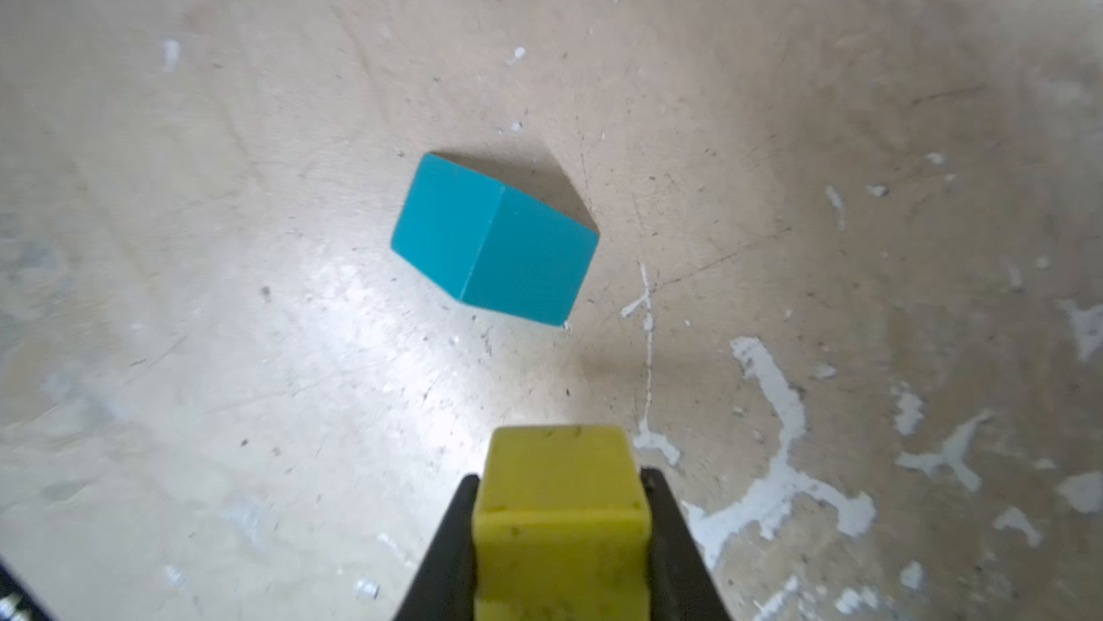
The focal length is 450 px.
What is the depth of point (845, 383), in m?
0.140
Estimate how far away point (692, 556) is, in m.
0.071
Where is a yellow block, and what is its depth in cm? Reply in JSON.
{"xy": [562, 520], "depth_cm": 7.2}
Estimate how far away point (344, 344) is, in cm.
13.8
